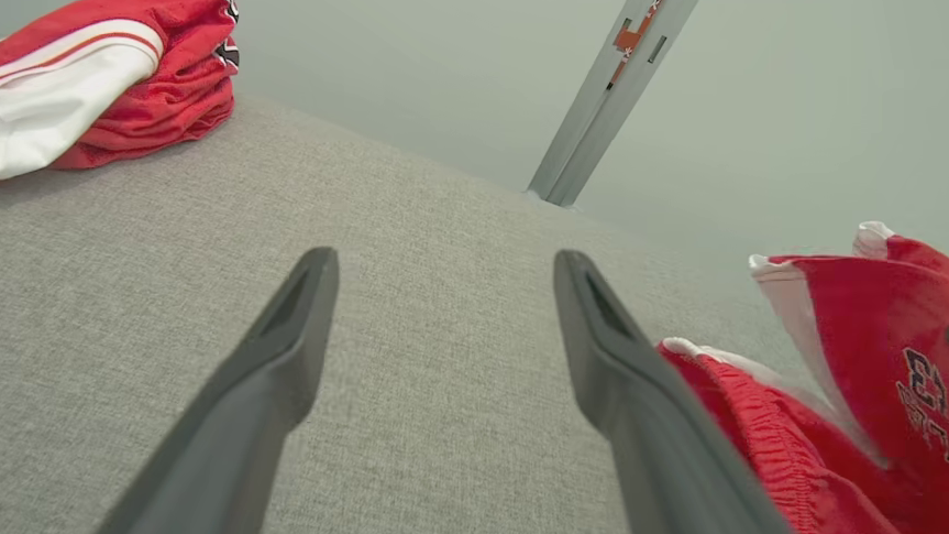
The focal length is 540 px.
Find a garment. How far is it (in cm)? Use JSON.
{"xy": [100, 85], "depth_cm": 27.2}
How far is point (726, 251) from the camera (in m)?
0.82
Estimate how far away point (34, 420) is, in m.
0.18
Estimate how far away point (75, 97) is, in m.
0.26
